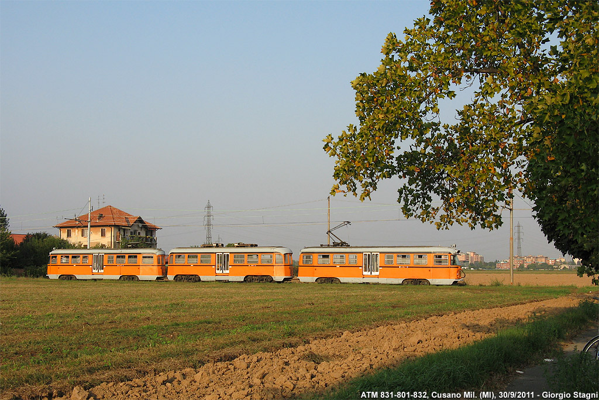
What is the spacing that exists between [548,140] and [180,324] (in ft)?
36.3

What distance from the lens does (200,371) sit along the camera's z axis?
945 centimetres

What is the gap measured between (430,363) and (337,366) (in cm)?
171

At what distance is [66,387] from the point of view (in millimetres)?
8516

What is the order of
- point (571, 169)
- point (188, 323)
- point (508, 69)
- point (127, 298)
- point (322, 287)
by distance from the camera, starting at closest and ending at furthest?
point (571, 169) < point (508, 69) < point (188, 323) < point (127, 298) < point (322, 287)

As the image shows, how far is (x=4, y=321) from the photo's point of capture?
15883 mm

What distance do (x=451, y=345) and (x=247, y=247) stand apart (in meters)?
30.7

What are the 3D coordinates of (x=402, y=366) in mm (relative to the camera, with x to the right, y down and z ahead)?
(1745, 2808, 9016)

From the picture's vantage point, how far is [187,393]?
323 inches

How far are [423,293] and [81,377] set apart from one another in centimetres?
2206

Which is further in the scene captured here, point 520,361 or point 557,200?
point 520,361

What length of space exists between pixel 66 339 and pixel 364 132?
868cm

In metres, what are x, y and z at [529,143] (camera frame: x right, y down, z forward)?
(3.80, -0.93, 8.82)

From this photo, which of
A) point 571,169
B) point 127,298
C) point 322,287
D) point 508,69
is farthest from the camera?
point 322,287

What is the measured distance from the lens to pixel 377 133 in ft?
33.0

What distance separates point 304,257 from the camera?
40344 millimetres

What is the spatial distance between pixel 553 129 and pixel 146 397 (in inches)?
292

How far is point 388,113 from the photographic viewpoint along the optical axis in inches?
393

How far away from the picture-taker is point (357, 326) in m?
15.4

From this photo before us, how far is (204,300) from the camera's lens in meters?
23.5

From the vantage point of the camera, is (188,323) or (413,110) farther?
(188,323)

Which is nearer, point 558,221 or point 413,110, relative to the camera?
point 558,221

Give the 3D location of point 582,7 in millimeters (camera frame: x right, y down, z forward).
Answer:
(5044, -3415, 9492)
